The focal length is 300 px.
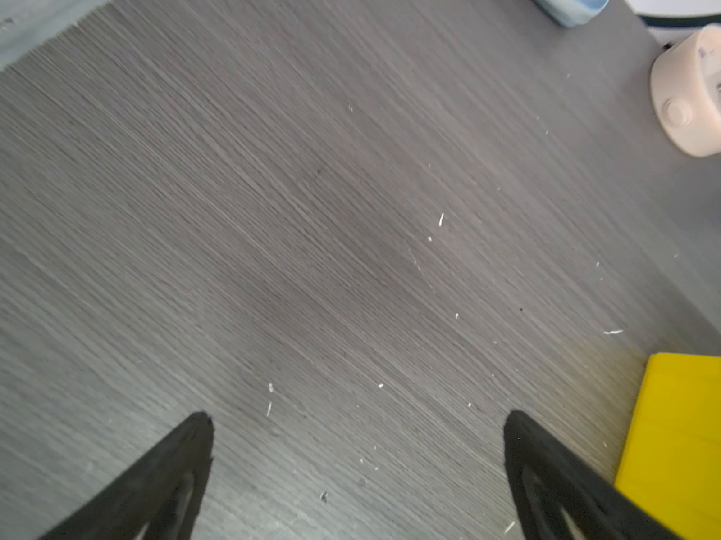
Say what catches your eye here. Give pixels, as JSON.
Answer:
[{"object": "bin", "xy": [706, 444]}]

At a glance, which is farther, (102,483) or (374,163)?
(374,163)

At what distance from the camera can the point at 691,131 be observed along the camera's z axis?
0.33 m

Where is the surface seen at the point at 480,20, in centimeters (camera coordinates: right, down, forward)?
(10.7, -21.2, 27.5)

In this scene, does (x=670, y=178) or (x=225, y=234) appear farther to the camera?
(x=670, y=178)

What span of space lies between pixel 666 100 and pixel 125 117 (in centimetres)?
50.3

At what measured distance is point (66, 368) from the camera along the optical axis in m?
0.14

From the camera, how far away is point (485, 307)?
23.0 cm

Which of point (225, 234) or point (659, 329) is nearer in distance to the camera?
point (225, 234)

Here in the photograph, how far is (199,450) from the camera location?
0.289 feet

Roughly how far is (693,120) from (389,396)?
0.41m

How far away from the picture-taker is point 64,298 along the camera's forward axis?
14.5 centimetres

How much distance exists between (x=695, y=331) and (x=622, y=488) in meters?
0.17

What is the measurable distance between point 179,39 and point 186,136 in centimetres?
6.3

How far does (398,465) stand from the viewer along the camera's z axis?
19.0 cm

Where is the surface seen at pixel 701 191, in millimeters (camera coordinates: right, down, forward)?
(375, -81, 351)

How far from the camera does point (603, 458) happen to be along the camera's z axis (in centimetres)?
24.7

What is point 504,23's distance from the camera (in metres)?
0.29
